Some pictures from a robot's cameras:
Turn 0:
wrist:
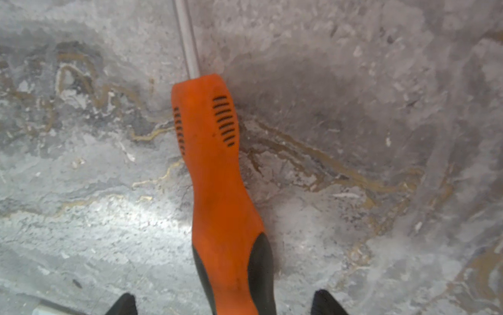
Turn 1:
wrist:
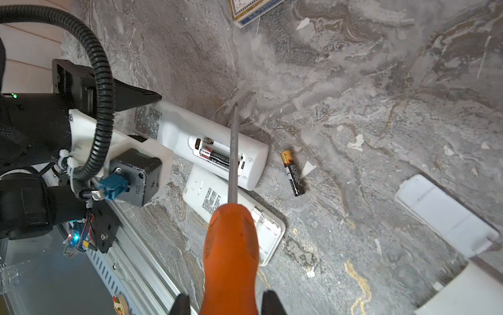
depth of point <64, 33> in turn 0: 0.092 m
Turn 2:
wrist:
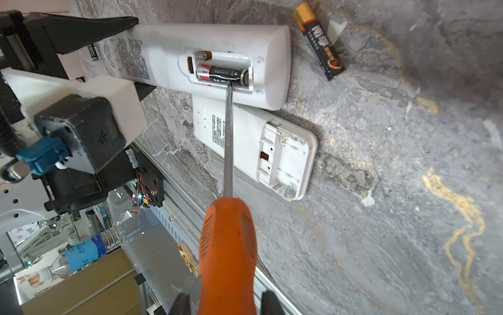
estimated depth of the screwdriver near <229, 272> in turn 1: 0.079 m
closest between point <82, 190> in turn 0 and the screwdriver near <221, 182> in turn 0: the screwdriver near <221, 182> in turn 0
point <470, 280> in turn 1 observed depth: 0.192 m
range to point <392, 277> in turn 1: 0.224 m
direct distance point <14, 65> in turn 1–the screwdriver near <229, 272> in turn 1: 0.700 m
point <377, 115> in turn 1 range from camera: 0.227 m
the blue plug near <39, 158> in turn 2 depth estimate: 0.107 m
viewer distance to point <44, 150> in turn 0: 0.107 m
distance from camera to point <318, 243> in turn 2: 0.207 m
